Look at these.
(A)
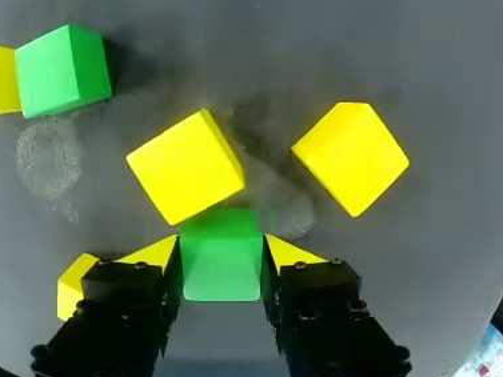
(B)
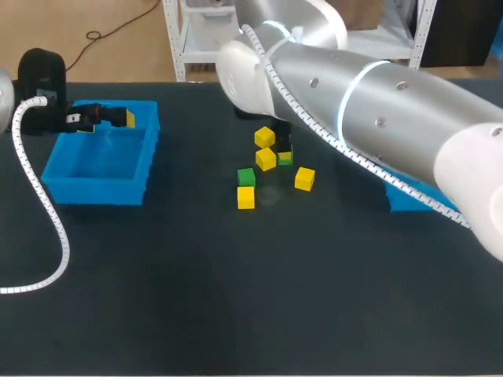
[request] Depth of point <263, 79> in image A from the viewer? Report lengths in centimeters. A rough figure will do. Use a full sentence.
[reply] Looking through the camera, point <263, 79> in image A is about 11 cm away.
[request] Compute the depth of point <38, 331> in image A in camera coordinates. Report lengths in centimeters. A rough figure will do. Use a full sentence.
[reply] From where the picture was taken, point <38, 331> in image A is about 16 cm away.
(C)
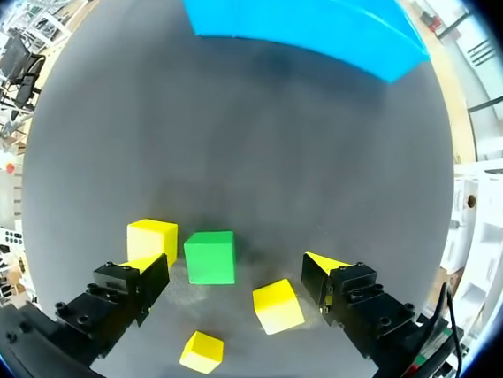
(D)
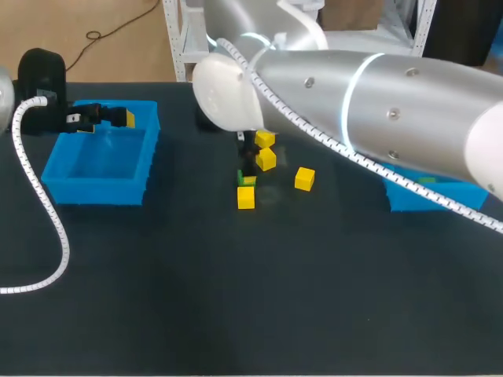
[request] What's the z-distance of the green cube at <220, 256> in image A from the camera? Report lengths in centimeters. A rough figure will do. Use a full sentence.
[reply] The depth at the green cube at <220, 256> in image A is 11 cm.
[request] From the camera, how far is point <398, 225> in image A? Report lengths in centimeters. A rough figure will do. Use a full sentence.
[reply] The picture puts point <398, 225> in image A at a depth of 13 cm.
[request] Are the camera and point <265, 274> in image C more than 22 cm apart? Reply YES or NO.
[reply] NO
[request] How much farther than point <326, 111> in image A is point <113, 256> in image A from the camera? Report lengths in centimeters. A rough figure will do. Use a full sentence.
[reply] Point <113, 256> in image A sits deeper in the scene than point <326, 111> in image A, by 2 cm.
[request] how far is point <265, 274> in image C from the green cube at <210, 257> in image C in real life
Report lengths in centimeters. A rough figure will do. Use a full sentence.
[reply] distance from the green cube at <210, 257> in image C to point <265, 274> in image C is roughly 5 cm
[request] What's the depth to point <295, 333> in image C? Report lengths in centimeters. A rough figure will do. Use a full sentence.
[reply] The camera is separated from point <295, 333> in image C by 13 cm.
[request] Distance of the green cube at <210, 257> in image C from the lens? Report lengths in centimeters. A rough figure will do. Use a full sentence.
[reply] The green cube at <210, 257> in image C has a depth from the camera of 10 cm.
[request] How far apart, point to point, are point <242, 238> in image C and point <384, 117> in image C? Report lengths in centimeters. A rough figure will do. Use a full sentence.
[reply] In the real scene, point <242, 238> in image C and point <384, 117> in image C are separated by 17 cm, point to point.
